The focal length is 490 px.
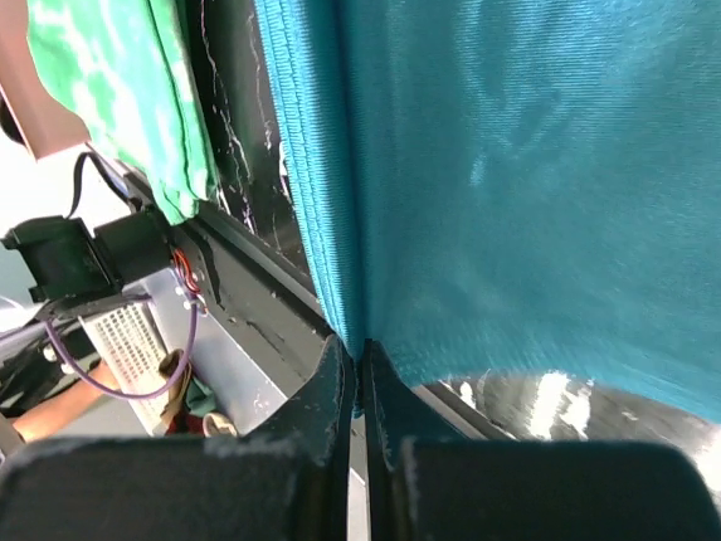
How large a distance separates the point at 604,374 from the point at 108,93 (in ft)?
1.242

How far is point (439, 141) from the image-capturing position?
147 mm

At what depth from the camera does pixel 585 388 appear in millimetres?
164

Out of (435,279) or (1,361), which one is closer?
(435,279)

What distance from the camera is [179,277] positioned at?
519mm

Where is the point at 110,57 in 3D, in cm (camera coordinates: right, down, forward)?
(-17.2, -14.6, 34.0)

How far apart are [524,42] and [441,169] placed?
0.135 ft

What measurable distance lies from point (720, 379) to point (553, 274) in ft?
0.158

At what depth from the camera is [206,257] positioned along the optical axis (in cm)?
43.4

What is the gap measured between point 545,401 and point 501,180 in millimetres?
89

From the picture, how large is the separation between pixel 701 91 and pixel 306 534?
0.110 meters

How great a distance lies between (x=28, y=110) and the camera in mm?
449

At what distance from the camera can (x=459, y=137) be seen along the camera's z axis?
5.70 inches

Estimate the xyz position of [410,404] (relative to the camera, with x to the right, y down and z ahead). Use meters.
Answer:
(0.009, 0.025, 0.092)

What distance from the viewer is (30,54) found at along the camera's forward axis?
0.423 metres

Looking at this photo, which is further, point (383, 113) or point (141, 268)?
point (141, 268)

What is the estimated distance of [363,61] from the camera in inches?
5.53

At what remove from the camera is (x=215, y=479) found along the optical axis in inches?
1.27

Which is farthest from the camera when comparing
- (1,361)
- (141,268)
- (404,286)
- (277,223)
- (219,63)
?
(1,361)

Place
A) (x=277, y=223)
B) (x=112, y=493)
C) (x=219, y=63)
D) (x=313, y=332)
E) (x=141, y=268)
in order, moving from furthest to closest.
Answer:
(x=141, y=268)
(x=313, y=332)
(x=277, y=223)
(x=219, y=63)
(x=112, y=493)

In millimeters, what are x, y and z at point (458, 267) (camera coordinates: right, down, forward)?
(32, -1, 158)

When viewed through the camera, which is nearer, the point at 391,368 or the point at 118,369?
the point at 391,368

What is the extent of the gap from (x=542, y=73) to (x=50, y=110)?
0.483 meters
